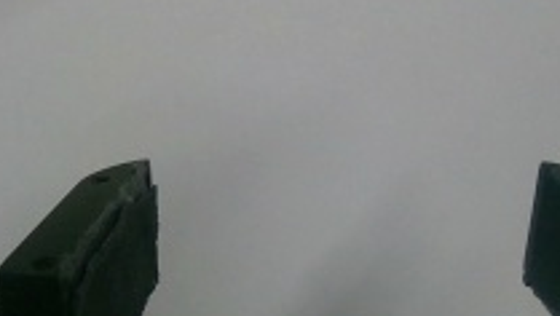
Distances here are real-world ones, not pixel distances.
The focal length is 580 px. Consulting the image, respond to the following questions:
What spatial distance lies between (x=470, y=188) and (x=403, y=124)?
0.031m

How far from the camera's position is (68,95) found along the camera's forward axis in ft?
0.607

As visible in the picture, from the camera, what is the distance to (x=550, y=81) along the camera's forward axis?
0.225 metres

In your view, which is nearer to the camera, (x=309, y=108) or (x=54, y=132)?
(x=54, y=132)

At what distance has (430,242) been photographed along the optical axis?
0.572 feet

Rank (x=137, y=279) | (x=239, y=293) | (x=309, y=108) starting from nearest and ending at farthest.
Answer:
1. (x=137, y=279)
2. (x=239, y=293)
3. (x=309, y=108)

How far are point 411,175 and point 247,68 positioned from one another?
67mm

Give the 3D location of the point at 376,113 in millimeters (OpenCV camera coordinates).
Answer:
(33, -15, 201)

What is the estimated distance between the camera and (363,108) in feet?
0.661

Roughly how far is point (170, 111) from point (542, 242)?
0.410 ft

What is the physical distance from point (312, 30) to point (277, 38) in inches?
0.58

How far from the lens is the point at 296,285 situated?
0.160 meters

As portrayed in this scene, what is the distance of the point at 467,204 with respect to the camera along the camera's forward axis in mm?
184

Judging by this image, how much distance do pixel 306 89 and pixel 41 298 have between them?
149mm

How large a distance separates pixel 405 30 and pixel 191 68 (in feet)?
0.285

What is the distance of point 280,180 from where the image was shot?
0.179 meters

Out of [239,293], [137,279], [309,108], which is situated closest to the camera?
[137,279]

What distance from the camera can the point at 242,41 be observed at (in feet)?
0.691

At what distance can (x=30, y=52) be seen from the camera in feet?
0.633

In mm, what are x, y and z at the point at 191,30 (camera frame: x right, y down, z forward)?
(-32, -46, 210)

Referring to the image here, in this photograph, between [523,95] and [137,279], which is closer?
[137,279]

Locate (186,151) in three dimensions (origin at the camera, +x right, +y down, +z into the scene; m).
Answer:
(-0.029, -0.002, 0.180)

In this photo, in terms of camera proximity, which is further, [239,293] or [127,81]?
[127,81]
